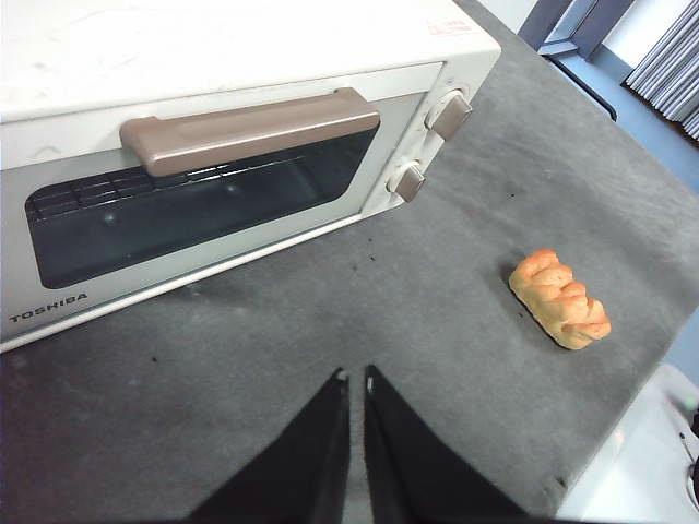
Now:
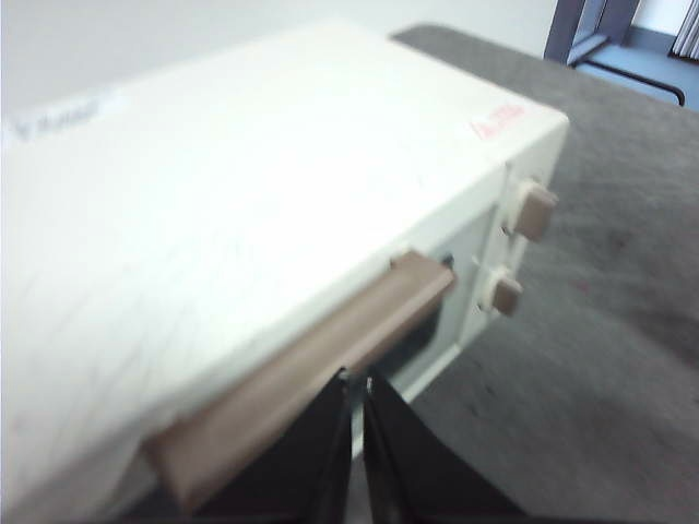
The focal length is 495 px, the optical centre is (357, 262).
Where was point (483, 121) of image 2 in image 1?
[437, 22]
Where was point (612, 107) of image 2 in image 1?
[550, 91]
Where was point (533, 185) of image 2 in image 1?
[458, 93]
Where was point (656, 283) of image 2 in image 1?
[525, 229]
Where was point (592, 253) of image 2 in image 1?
[487, 193]
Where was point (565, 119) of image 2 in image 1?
[496, 47]
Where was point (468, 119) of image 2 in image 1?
[426, 15]
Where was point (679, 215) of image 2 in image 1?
[563, 190]
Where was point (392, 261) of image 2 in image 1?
[336, 90]
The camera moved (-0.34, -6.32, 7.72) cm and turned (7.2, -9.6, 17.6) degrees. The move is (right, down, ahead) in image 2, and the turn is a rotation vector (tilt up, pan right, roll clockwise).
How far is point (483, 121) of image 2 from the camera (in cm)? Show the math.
Match in image 1: (437, 22)
Lens distortion: small
With the camera's turn undone = (437, 22) rotated by (-7.2, 9.6, -17.6) degrees = (451, 64)
Parallax in y = 64 - 121 = -57 px
Pixels from centre = 64 - 262 = -198 px
Depth = (focal length × move down - pixels from centre × move ahead) / parallax = (495 × (-6.32) - (-198) × 7.72) / (-57) = (-3128.4 - (-1528.56)) / (-57) = -1599.84 / (-57) = 28.1 cm
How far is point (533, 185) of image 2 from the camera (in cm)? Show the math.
Match in image 1: (458, 93)
Lens distortion: small
With the camera's turn undone = (458, 93) rotated by (-7.2, 9.6, -17.6) degrees = (493, 119)
Parallax in y = 119 - 185 = -66 px
Pixels from centre = 119 - 262 = -143 px
Depth = (focal length × move down - pixels from centre × move ahead) / parallax = (495 × (-6.32) - (-143) × 7.72) / (-66) = (-3128.4 - (-1103.96)) / (-66) = -2024.44 / (-66) = 30.7 cm
